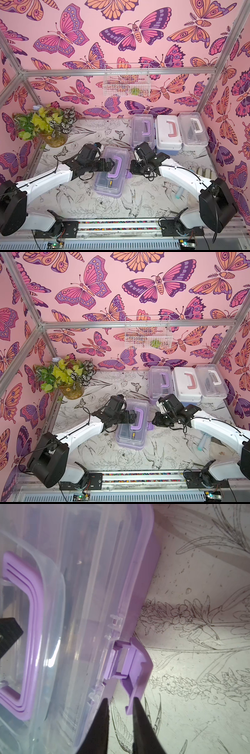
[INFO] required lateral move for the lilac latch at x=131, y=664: right
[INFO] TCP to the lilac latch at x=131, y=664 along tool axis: 2 inches
